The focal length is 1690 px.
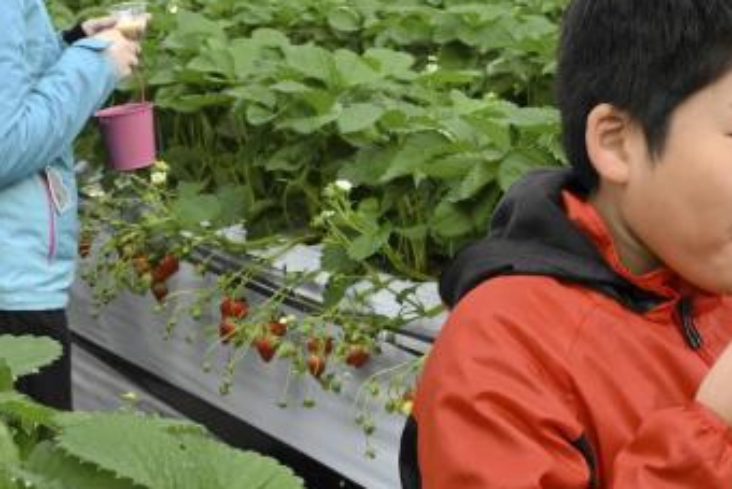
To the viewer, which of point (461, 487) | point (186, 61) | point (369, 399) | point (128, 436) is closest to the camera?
point (128, 436)

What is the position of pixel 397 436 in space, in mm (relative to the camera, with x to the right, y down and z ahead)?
(74, 455, 4026)

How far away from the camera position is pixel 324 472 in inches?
174

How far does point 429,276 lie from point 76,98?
132cm

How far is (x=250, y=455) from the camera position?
1266 mm

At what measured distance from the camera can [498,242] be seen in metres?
1.67

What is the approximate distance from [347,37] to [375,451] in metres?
3.44

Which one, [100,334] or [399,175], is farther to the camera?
[100,334]

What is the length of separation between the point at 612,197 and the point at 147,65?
4.14 metres

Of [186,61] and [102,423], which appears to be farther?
[186,61]

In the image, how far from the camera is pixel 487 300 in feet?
5.23

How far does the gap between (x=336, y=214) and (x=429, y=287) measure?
0.94 ft

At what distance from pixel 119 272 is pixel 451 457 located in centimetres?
372

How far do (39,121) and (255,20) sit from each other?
4.13 m

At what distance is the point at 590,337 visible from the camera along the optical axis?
1.59 metres

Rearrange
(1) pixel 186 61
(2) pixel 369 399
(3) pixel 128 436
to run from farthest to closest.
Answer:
1. (1) pixel 186 61
2. (2) pixel 369 399
3. (3) pixel 128 436

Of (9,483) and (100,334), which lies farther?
(100,334)

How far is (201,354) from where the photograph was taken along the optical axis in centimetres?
500

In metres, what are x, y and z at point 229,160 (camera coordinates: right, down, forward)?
(-0.42, -0.26, 5.18)

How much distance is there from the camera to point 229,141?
5.37m

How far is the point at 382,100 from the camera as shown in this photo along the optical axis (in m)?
4.31

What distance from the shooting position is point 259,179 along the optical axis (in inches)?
196

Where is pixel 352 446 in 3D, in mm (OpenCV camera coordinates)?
(-34, 500, 4188)
